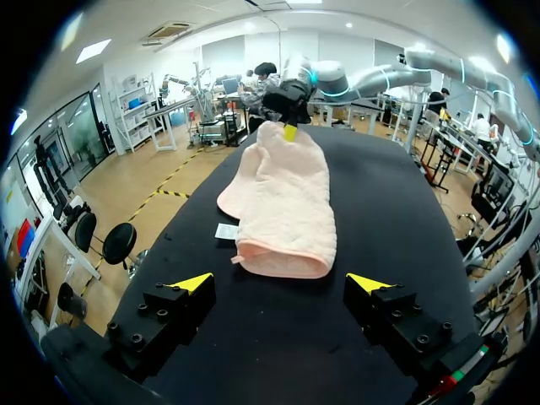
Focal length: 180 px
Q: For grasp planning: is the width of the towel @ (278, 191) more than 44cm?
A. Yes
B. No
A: B
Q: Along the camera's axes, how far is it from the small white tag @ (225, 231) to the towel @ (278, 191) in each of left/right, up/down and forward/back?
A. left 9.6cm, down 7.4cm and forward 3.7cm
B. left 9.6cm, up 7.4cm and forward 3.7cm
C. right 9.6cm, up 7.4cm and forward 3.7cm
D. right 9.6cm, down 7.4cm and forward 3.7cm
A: C
